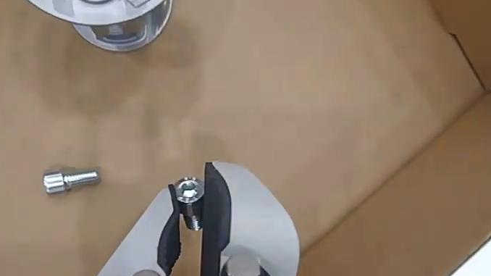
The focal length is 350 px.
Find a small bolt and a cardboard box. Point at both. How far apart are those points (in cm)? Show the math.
Small bolt: at (64, 180), depth: about 14.6 cm
Cardboard box: at (403, 25), depth: about 15.8 cm
Offset across the image: about 16.6 cm
Depth offset = 15.8 - 14.6 = 1.2 cm
Straight-line distance = sqrt(offset across the image^2 + depth offset^2) = sqrt(16.6^2 + 1.2^2) = 16.6 cm
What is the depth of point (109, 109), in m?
0.15
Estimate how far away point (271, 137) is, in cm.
15.6
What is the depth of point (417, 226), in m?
0.13
